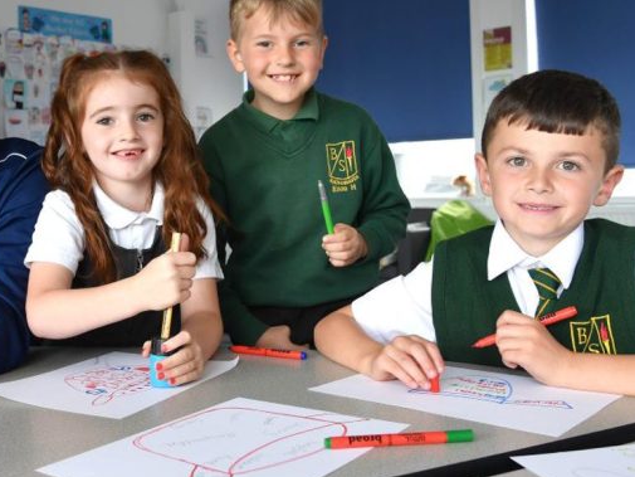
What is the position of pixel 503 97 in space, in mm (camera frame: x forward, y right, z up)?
(1384, 321, 248)

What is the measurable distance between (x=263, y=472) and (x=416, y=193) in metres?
5.53

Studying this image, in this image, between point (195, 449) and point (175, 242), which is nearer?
point (195, 449)

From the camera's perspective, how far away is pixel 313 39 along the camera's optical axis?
1.71 meters

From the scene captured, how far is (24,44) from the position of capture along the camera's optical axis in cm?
527

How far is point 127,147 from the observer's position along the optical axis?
1331 mm

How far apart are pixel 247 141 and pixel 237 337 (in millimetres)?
449

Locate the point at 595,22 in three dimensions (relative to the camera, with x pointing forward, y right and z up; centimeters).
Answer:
(507, 174, 138)

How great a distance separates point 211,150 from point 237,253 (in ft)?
0.80

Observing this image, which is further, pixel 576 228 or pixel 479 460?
pixel 576 228

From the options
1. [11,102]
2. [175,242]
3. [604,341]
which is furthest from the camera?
[11,102]

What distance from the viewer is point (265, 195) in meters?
1.71

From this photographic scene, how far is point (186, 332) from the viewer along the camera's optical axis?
1.07 metres

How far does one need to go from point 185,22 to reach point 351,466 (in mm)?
5897

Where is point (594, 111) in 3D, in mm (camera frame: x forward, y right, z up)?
(1317, 448, 210)

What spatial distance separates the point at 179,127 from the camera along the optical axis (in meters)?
1.42

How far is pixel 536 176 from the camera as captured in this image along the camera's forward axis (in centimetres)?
129

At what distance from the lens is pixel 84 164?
138 cm

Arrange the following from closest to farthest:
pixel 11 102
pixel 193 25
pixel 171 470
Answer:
pixel 171 470
pixel 11 102
pixel 193 25

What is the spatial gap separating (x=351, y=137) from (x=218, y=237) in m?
0.40

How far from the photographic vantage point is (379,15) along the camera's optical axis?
6.06 m

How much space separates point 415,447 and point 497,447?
8 centimetres

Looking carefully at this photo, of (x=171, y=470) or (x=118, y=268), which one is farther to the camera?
(x=118, y=268)
